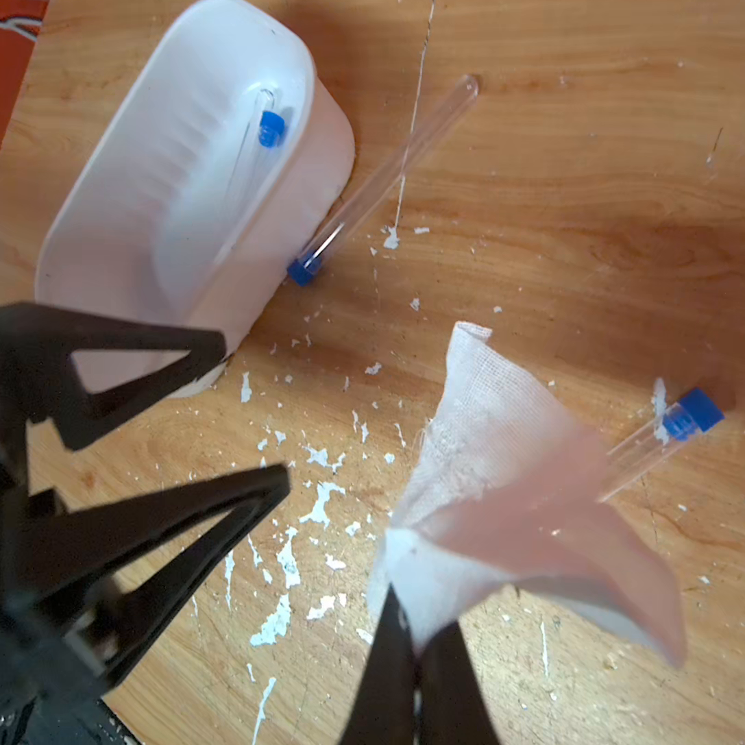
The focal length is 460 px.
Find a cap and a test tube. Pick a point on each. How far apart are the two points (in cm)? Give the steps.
Cap: pixel (271, 123), depth ≈ 33.5 cm
Test tube: pixel (353, 212), depth ≈ 30.8 cm
Offset in the image plane ≈ 9.2 cm
Depth offset = 33.5 − 30.8 = 2.7 cm
Straight-line distance = √(offset in the image plane² + depth offset²) = √(9.2² + 2.7²) = 9.6 cm
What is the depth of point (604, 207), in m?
0.238
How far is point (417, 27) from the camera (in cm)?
31.1
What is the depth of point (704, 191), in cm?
22.0
